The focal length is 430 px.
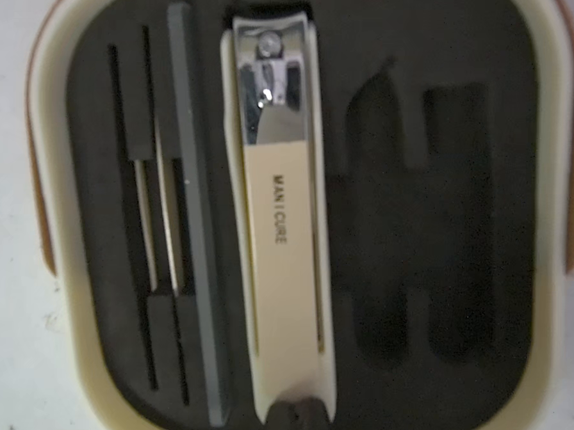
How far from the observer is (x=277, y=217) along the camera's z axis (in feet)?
0.294

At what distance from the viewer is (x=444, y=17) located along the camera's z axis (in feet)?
0.261

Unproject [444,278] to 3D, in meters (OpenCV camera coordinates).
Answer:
(0.034, 0.012, 0.093)

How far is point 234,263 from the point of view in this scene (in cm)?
9.6

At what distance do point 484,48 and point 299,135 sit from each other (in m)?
0.039

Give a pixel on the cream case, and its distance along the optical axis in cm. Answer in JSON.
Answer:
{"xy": [548, 138], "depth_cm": 8.1}

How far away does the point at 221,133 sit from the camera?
0.089 m

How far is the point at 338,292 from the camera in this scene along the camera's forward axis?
3.81 inches

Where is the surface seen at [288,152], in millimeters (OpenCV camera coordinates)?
(0, -12, 85)

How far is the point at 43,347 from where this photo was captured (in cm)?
12.5

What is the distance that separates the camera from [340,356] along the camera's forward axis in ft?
0.326

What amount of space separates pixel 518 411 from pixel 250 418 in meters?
0.060

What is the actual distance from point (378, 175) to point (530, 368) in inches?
1.98

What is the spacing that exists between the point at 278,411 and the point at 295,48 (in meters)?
0.069

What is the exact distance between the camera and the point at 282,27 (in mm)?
81

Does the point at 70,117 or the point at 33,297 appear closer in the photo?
the point at 70,117

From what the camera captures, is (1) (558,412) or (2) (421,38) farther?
(1) (558,412)
